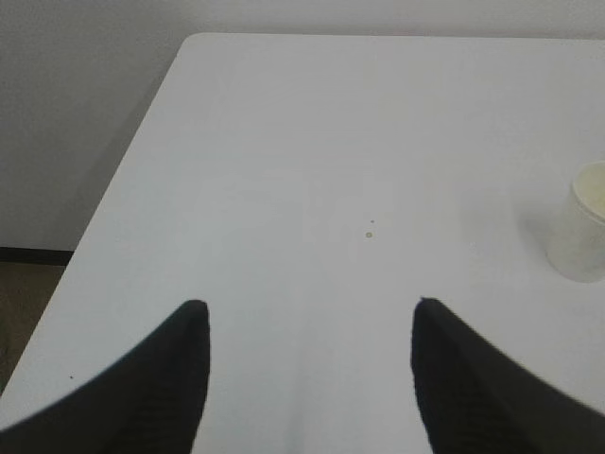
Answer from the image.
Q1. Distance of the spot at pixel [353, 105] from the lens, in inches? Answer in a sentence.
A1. The estimated depth of the spot at pixel [353, 105] from the camera is 23.2 inches.

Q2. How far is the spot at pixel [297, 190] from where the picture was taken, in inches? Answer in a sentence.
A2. The depth of the spot at pixel [297, 190] is 19.4 inches.

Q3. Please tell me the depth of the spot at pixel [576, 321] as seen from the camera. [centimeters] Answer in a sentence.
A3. The spot at pixel [576, 321] appears at a camera distance of 38.2 centimeters.

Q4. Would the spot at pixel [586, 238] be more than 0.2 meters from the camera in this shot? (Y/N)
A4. Y

